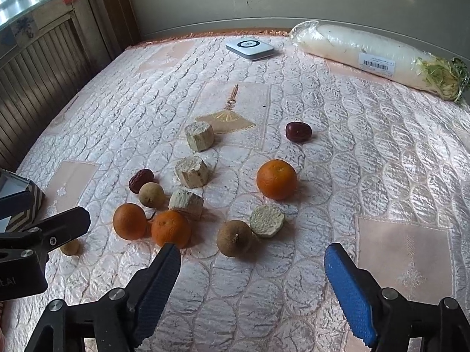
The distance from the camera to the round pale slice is 177 mm.
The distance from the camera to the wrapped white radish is 275 mm.
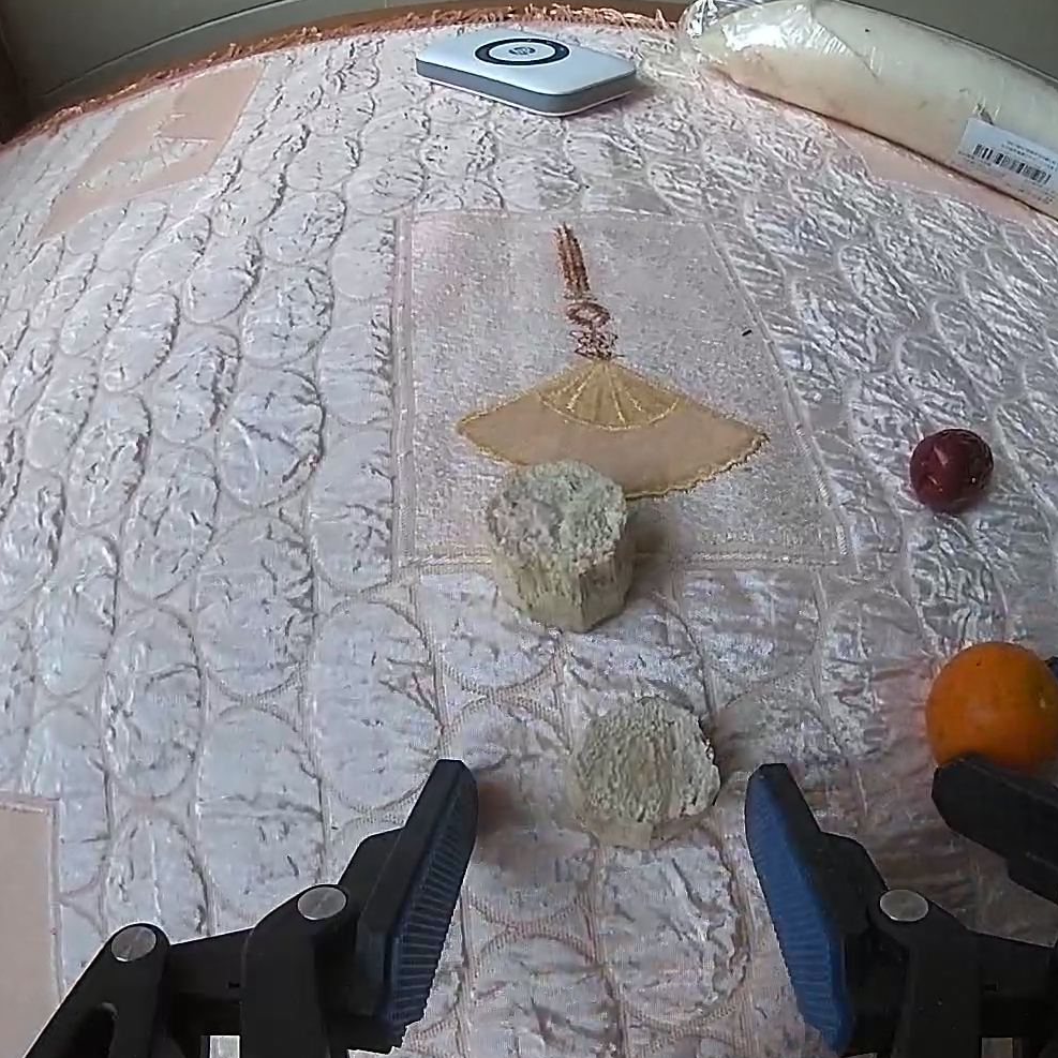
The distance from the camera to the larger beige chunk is 126 mm.
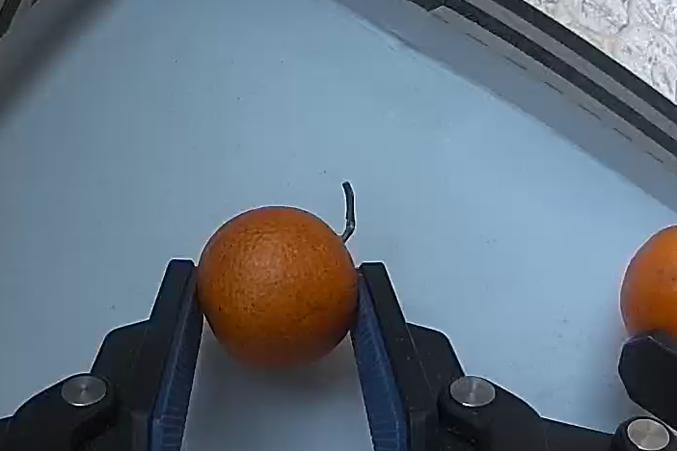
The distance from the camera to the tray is 147 mm.
